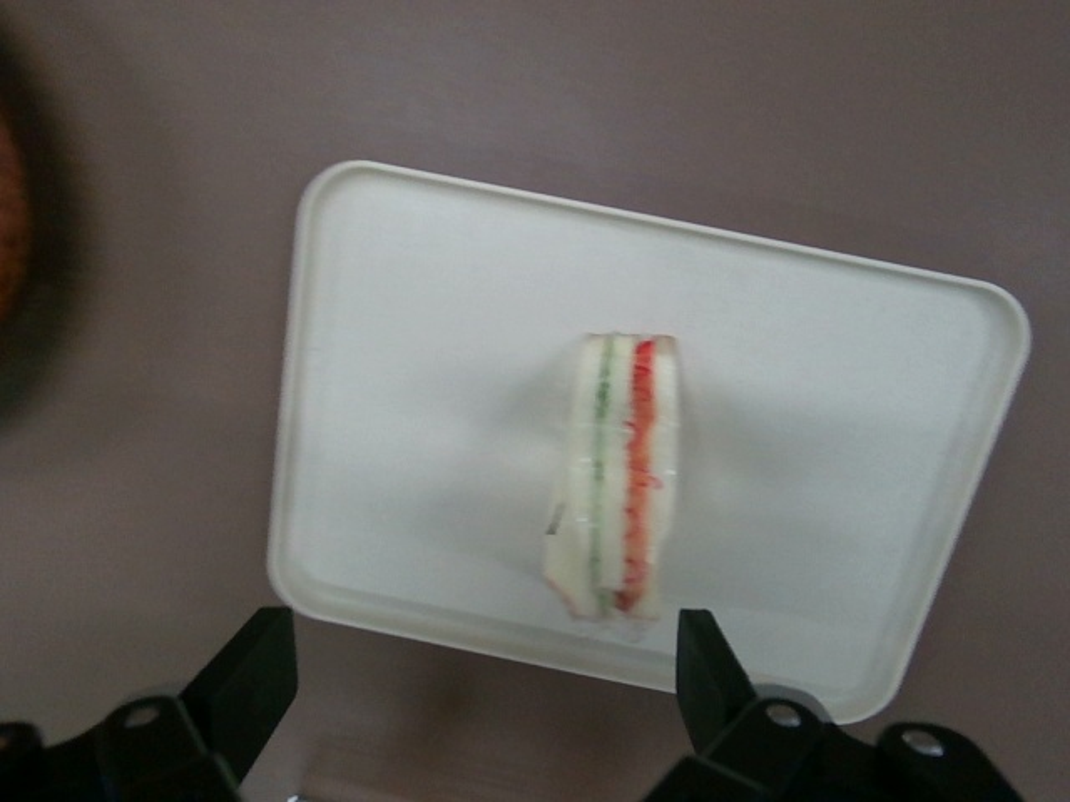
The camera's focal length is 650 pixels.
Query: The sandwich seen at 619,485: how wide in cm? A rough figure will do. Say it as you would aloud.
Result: five centimetres
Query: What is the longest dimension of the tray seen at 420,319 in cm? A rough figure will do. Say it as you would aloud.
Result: thirty-nine centimetres
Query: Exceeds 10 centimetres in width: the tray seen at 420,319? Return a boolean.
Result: true
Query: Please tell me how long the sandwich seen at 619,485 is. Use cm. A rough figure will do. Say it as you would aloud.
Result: fourteen centimetres
